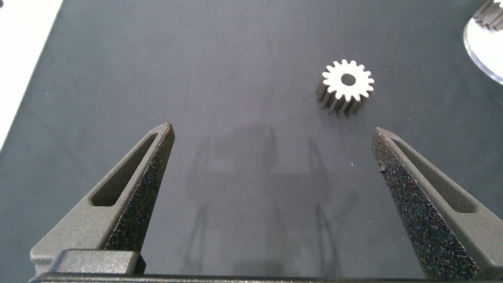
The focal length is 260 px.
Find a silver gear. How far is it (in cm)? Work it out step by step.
Position in the image: (344, 89)
Edges: (328, 109), (358, 65)
Size in the image = sqrt((358 - 328)^2 + (109 - 65)^2) = 53 px
Actual size: about 5.3 cm
Depth = focal length * actual size / size in the image = 260 * 5.3 / 53 = 26.0 cm
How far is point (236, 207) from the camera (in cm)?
23.7
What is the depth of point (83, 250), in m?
0.063
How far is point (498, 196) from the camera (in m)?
0.238
